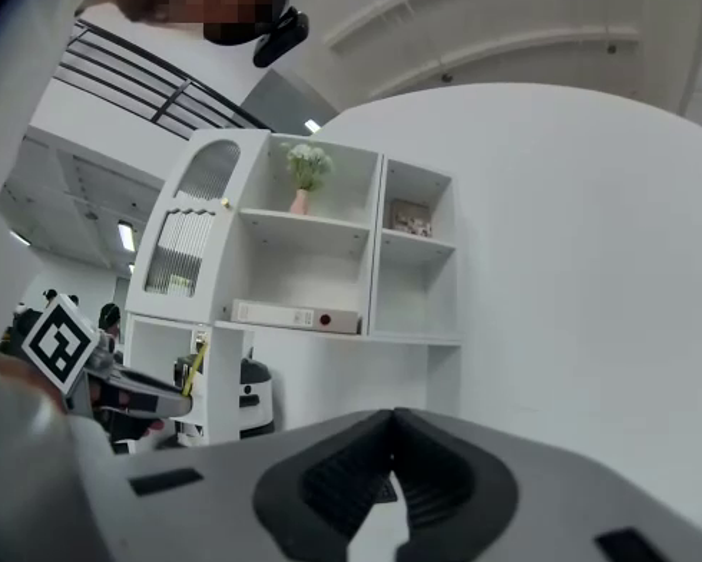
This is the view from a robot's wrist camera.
Seen from the camera, the surface at (x=287, y=362) lies at a depth of one hundred fifty-one centimetres.
As the crow flies, the surface at (x=589, y=211) to the surface at (x=287, y=362) is one hundred eighty-nine centimetres.
Seen from the camera, the surface at (x=305, y=182) lies at a depth of seventy centimetres.
The Euclidean distance from the surface at (x=254, y=373) to the surface at (x=341, y=202) measures one hundred fifteen centimetres.
Checking the surface at (x=254, y=373) against the surface at (x=341, y=202), the farther from the camera turns out to be the surface at (x=254, y=373).
